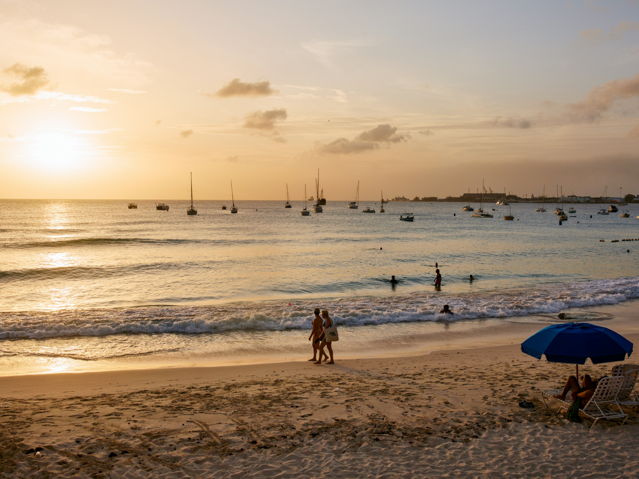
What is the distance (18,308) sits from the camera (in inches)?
875

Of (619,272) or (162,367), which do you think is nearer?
(162,367)

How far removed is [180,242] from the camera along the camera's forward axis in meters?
54.9

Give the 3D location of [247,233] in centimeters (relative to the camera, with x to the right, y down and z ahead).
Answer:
(-1135, -94, 6902)

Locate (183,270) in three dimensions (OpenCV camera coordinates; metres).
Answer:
(-10.59, 2.41, 34.18)

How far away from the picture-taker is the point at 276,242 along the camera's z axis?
55507 millimetres

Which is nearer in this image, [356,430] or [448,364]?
[356,430]

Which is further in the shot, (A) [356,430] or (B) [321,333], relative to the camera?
(B) [321,333]

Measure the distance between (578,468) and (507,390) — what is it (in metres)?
3.40

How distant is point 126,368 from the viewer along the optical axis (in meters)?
13.4

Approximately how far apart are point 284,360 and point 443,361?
497 cm

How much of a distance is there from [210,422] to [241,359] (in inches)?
230

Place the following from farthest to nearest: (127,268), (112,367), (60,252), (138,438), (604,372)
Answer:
(60,252) > (127,268) > (112,367) > (604,372) > (138,438)

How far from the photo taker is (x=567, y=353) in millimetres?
7986

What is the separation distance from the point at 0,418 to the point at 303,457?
6217 millimetres

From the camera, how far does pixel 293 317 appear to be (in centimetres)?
1975

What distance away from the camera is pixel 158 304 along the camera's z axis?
75.7ft

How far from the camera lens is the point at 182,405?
952cm

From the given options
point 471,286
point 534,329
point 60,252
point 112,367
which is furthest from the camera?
point 60,252

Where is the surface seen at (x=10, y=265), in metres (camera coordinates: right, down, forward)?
(-25.29, 2.12, 36.22)

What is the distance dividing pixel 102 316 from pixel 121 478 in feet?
49.8

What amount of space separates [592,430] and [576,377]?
118cm

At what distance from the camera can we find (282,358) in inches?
566
